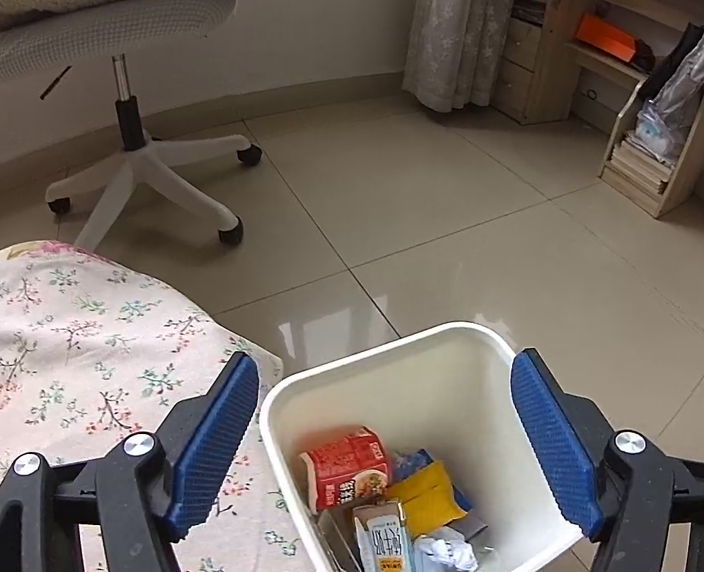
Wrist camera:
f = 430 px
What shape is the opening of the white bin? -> A rectangle with rounded corners
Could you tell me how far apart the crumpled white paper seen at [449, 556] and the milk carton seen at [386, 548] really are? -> 2.6 inches or so.
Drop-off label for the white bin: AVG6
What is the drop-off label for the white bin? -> AVG6
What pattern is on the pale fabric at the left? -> It has small flowers and leafy sprigs in red, pink and green.
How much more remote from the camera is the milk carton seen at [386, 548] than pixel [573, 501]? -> 12.4 inches behind.
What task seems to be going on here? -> The gripper seems to be handling a white bin with discarded packaging in it.
